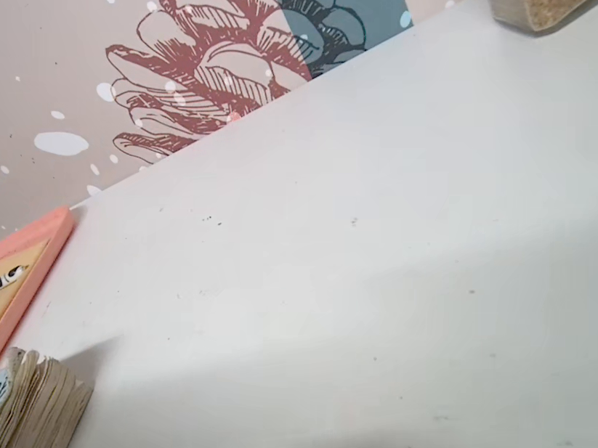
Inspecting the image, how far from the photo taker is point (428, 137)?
0.243 metres

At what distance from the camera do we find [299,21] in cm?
40.2

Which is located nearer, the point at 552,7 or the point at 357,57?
the point at 552,7

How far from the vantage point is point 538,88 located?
8.86 inches

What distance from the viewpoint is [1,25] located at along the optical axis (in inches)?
17.53

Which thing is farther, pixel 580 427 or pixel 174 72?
pixel 174 72

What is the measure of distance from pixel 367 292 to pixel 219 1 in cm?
30.2

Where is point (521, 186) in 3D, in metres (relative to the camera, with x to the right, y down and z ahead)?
(0.076, -0.011, 0.179)

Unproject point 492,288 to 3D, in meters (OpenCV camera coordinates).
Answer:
(0.057, 0.019, 0.150)

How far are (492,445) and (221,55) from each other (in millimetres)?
374

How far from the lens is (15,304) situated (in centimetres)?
36.8

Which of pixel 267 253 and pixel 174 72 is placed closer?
pixel 267 253

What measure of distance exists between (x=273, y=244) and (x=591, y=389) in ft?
0.496

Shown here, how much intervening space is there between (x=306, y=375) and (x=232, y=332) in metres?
0.051

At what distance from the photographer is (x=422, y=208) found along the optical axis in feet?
0.661

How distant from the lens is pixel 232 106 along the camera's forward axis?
0.450 meters

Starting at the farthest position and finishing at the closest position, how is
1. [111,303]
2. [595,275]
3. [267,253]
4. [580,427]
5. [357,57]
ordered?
[357,57], [111,303], [267,253], [595,275], [580,427]

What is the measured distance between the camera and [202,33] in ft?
1.372

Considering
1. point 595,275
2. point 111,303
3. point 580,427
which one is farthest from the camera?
point 111,303

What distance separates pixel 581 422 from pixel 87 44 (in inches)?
17.97

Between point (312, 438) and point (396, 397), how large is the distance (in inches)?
1.11

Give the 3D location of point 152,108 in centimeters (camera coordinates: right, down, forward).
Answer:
(-13.9, -9.8, 46.6)

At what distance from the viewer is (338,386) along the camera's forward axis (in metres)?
0.152
